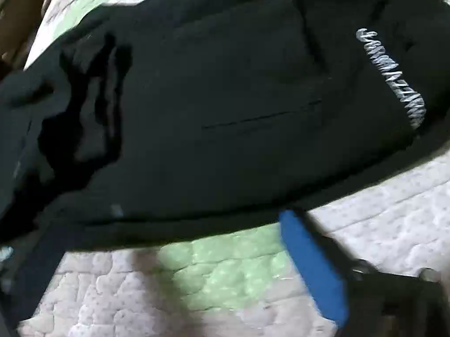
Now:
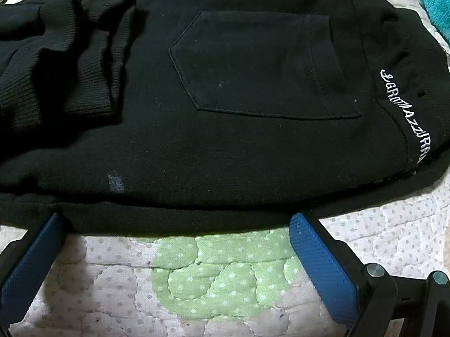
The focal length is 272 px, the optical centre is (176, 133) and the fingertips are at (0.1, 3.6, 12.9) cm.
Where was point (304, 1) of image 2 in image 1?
out of view
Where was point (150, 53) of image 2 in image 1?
[138, 85]
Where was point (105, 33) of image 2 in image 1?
[98, 79]
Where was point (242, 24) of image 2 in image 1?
[211, 30]
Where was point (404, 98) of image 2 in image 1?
[392, 55]
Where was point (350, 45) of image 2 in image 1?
[321, 13]
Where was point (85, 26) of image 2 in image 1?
[80, 79]
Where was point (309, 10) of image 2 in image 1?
out of view
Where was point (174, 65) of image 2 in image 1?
[156, 92]
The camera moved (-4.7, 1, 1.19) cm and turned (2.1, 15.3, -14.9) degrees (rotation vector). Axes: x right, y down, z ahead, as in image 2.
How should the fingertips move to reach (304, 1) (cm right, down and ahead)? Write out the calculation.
Same point in image 1: out of view, so can't triangulate
Depth: about 15.1 cm
Right of the camera: about 8.5 cm
Down from the camera: about -8.8 cm
From the fingertips = (right, down, depth) - fingertips = (8.5, -8.8, 15.1) - (0.1, 3.6, 12.9) = (8.4, -12.4, 2.2) cm
Between the fingers? no
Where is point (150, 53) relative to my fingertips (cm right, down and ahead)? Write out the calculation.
Same point in image 1: (138, 85)
Lens distortion: small
Corrected for the turn = (138, 85) rotated by (-2.1, -15.3, 14.9) degrees = (74, 74)
Shift in x = 74 - 150 = -76 px
Pixels from centre = 74 - 176 = -102 px
Depth = (focal length * move right - pixels from centre * move ahead) / shift = (272 * (-4.7) - (-102) * 1.19) / (-76) = (-1278.4 - (-121.38)) / (-76) = -1157.02 / (-76) = 15.2 cm
Right of the camera = (x - centre x) * depth / focal length = (150 - 176) * 15.2 / 272 = -1.5 cm
Down from the camera = (y - centre y) * depth / focal length = (53 - 133) * 15.2 / 272 = -4.5 cm
From the fingertips = (right, down, depth) - fingertips = (-1.5, -4.5, 15.2) - (0.1, 3.6, 12.9) = (-1.6, -8.1, 2.3) cm
Between the fingers? no
